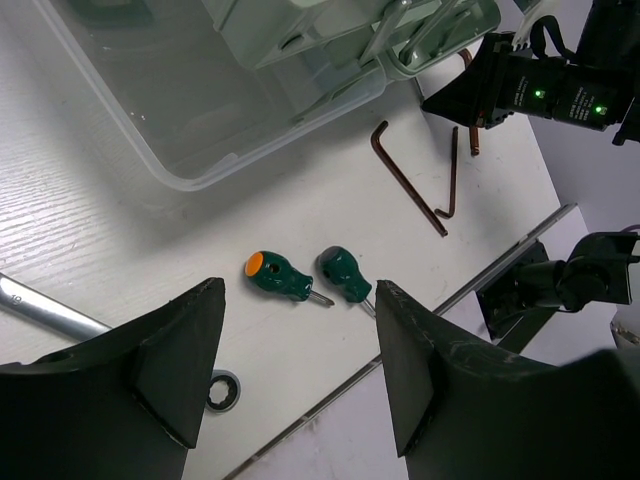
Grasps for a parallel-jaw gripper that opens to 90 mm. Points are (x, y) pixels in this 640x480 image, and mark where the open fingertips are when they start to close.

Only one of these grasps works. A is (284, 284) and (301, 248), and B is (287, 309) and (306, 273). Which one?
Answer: B

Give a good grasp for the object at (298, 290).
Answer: [[263, 307], [283, 253]]

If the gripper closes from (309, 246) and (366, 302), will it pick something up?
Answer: Yes

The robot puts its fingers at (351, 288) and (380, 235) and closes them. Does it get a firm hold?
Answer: No

